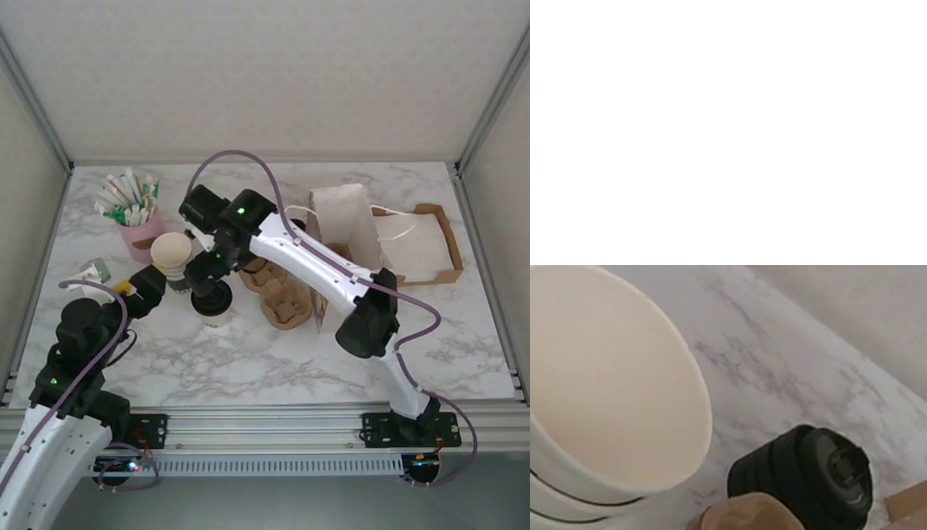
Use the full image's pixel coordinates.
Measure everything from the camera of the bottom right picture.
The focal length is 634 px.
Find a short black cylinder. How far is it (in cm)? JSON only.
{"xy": [810, 480], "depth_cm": 44.0}
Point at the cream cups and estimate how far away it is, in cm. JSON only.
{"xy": [583, 378], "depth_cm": 23.8}
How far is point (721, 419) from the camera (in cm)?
52.4
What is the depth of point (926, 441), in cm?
82.5
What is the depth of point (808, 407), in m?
0.643
